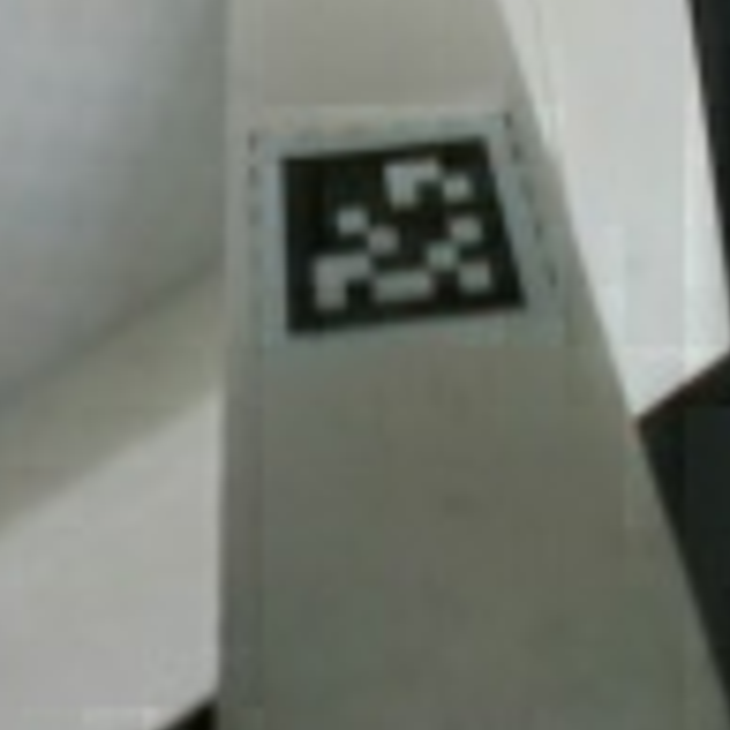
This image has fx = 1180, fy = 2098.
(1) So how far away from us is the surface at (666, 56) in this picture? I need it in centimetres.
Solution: ~16.9 centimetres.
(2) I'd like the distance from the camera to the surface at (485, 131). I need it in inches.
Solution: ~4.4 inches.
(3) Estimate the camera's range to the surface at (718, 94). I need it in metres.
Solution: ~0.200 metres.
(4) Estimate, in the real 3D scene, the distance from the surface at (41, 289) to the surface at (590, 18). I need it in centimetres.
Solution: ~9.4 centimetres.
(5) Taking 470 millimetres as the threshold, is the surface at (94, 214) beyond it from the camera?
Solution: Nope.
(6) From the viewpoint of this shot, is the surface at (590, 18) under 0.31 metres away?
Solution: Yep.
